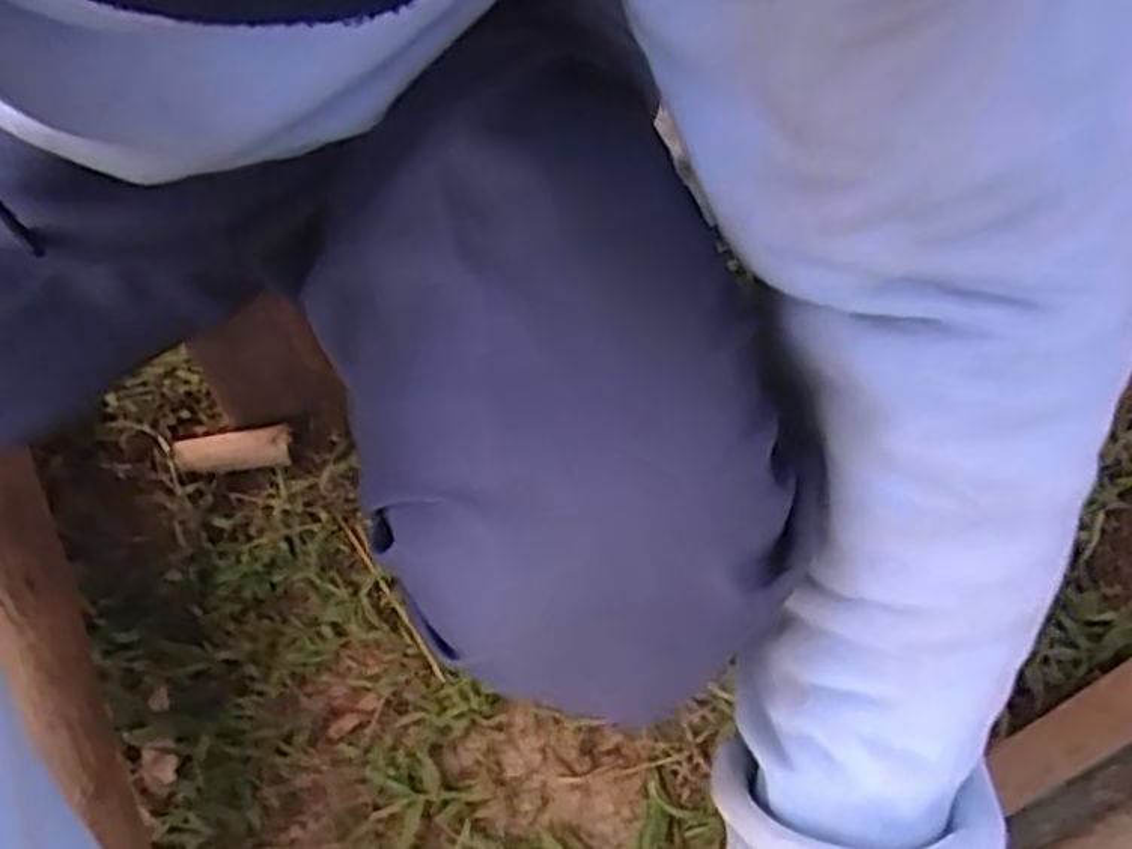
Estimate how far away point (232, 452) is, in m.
0.697
